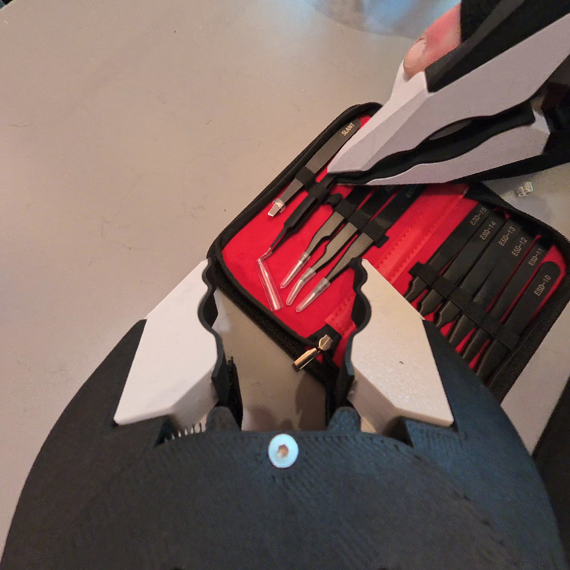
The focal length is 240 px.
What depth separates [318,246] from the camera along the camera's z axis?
0.500 ft

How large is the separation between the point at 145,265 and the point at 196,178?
0.070 meters

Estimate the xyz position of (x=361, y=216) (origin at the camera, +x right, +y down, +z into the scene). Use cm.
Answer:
(4.9, -4.4, 15.4)

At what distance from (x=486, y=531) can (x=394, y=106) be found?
0.472 ft

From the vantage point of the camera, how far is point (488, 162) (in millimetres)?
124

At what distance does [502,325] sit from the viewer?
0.140 metres

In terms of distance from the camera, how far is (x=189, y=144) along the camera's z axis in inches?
6.86

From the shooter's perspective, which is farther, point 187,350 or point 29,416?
point 29,416

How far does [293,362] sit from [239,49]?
0.246 meters

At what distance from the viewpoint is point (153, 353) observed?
0.075m

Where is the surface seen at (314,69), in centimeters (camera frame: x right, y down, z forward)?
(2.3, -17.2, 19.1)

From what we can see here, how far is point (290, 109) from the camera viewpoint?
0.597 ft

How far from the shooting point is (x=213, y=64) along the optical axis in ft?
0.624

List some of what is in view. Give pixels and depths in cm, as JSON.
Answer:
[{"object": "flat slanted tweezer", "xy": [321, 160], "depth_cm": 16.0}, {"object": "open zip case", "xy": [246, 243], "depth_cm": 15.2}, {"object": "curved-tip tweezer", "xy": [296, 219], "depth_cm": 15.0}, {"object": "grey table", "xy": [123, 123], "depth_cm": 17.7}]

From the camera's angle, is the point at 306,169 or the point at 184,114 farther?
the point at 184,114

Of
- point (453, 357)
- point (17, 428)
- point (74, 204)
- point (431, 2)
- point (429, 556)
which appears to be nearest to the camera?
point (429, 556)

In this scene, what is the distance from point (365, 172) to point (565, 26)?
0.080m

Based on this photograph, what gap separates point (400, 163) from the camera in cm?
13.7
